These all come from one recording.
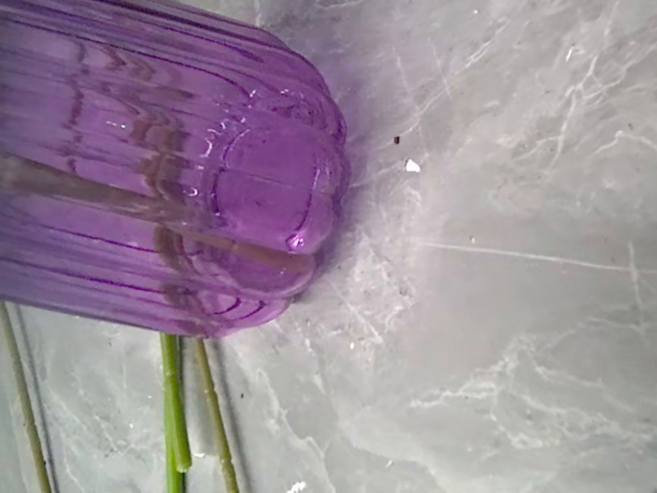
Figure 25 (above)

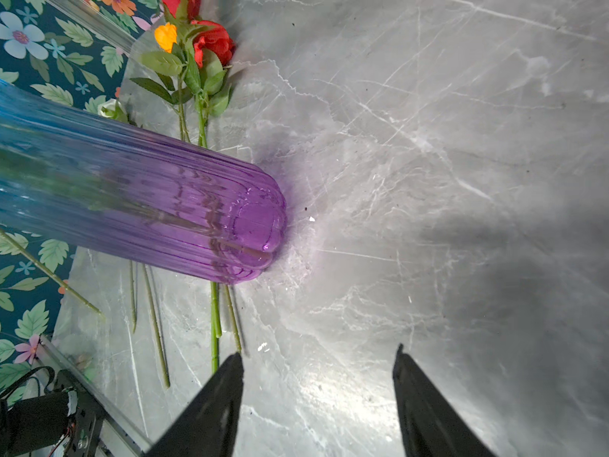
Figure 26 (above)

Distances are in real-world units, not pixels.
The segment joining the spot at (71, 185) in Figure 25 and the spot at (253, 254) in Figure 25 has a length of 5cm.
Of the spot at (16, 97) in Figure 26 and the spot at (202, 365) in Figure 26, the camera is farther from the spot at (202, 365) in Figure 26.
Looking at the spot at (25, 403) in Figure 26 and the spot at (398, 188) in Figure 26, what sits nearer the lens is the spot at (398, 188) in Figure 26.
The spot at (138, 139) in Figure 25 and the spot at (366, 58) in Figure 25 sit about 9cm from each other.
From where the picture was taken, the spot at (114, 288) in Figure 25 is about 20cm away.
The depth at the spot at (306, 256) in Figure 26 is 22cm.
